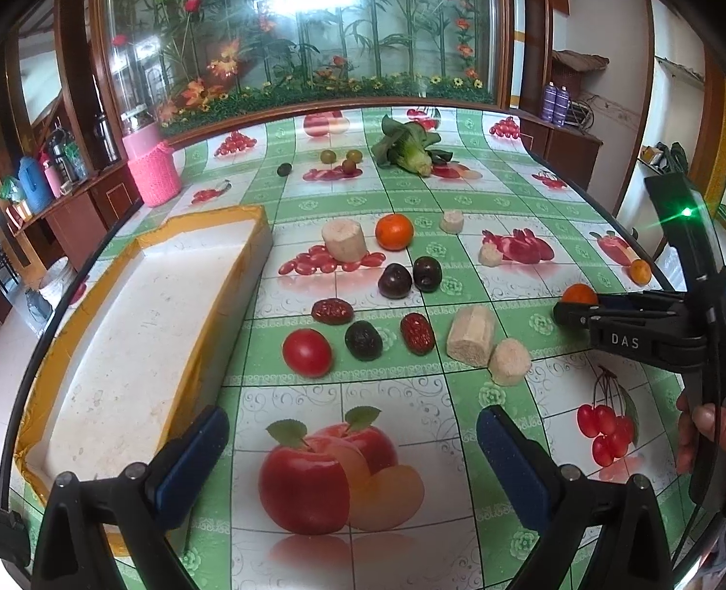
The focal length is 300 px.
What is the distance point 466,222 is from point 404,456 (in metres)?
0.259

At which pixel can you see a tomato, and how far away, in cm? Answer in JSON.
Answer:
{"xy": [307, 352], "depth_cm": 17.3}

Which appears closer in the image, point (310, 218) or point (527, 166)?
point (310, 218)

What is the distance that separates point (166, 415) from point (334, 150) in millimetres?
493

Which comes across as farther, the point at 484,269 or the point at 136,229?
the point at 136,229

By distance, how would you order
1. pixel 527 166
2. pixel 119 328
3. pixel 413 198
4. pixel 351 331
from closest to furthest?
pixel 351 331, pixel 119 328, pixel 413 198, pixel 527 166

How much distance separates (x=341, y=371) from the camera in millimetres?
190

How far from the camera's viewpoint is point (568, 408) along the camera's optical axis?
0.158 m

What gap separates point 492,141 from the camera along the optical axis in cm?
52.8

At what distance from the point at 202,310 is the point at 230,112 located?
121.7 cm

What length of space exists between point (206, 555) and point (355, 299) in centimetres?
21.1

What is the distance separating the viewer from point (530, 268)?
0.260m

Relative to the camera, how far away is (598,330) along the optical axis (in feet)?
0.436

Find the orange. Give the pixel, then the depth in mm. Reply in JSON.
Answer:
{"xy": [579, 292], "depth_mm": 198}

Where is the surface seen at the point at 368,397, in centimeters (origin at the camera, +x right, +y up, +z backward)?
(0.4, -6.3, -17.6)

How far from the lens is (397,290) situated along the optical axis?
0.739 ft

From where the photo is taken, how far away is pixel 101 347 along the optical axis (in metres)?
0.202

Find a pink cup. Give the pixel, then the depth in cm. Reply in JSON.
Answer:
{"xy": [154, 173], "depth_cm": 37.6}

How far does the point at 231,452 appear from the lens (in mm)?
147

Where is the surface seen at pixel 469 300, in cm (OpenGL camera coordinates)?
(8.6, -0.4, -23.2)
